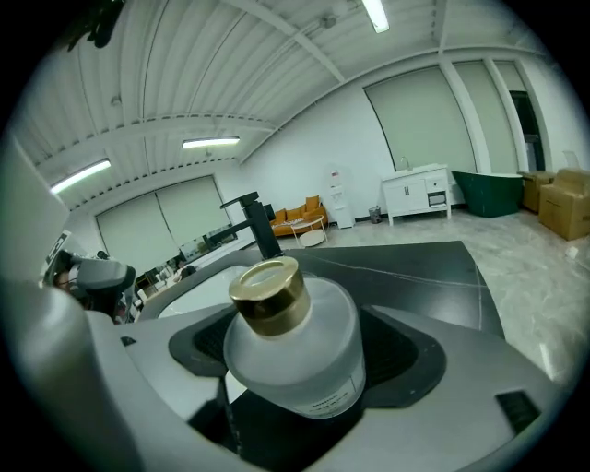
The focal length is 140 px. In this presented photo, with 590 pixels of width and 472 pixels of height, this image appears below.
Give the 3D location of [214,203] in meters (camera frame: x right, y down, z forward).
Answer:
(-2.634, -1.118, 3.951)

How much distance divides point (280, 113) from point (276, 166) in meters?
1.380

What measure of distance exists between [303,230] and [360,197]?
4.818 feet

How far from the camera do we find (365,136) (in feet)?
7.072

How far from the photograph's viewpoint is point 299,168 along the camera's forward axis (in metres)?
3.275

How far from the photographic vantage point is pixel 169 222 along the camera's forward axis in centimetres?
297.6

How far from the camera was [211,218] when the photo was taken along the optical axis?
3.905 meters

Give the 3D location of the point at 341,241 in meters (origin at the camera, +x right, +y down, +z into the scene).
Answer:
(0.751, 0.058, 2.326)

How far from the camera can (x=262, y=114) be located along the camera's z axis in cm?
242.9

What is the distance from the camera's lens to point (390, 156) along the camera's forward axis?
206.4 cm

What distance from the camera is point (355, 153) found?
7.887 feet

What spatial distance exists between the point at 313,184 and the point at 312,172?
288 millimetres

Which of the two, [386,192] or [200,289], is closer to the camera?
[200,289]

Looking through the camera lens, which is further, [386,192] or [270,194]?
[270,194]

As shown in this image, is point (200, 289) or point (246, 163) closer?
point (200, 289)

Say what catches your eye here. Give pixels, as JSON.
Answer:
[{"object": "bottle", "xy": [296, 347]}]

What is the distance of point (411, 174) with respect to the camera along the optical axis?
5.218ft

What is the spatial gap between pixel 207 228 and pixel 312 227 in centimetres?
316.5
